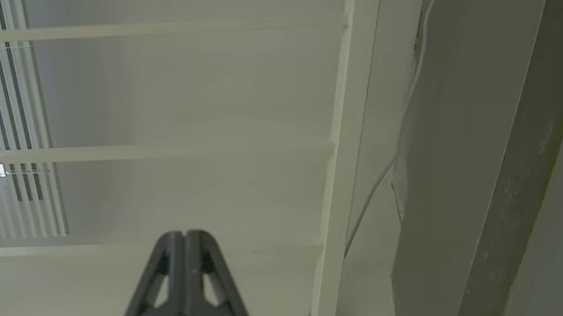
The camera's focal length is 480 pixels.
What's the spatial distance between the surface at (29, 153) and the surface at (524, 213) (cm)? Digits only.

73.2

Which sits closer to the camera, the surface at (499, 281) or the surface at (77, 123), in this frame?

surface at (499, 281)

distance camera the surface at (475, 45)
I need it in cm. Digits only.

75.0

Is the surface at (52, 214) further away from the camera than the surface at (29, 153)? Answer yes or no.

Yes.

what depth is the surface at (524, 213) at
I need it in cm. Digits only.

73.1

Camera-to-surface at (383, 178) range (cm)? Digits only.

105.2

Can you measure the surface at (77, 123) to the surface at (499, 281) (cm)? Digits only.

79.1

